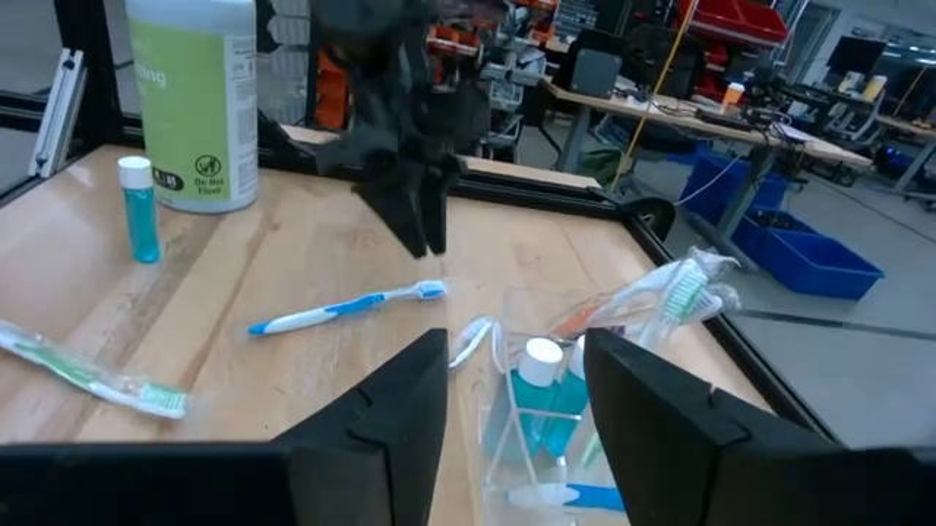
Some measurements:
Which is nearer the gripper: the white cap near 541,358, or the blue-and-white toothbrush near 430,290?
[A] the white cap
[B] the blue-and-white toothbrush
[A] the white cap
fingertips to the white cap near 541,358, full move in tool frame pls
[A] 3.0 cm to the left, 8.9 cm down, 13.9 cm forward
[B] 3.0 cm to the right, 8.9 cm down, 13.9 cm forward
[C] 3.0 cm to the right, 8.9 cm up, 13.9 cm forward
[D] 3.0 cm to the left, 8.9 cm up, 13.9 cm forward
[B] 3.0 cm to the right, 8.9 cm down, 13.9 cm forward
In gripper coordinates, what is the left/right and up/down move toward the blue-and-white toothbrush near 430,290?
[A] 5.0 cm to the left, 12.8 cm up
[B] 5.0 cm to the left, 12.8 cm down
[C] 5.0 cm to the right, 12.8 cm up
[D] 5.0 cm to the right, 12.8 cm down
[B] 5.0 cm to the left, 12.8 cm down
